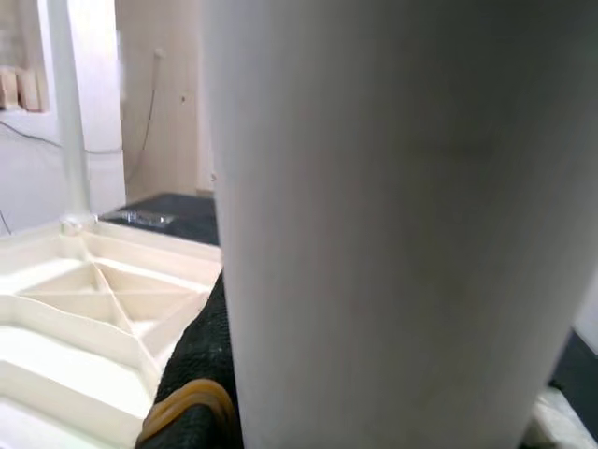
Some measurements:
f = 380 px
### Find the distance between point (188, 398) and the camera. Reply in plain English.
Looks like 64 mm.

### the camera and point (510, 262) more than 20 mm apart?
yes

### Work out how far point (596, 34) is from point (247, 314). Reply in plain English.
roughly 56 mm

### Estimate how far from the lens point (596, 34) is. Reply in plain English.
39 mm, roughly.

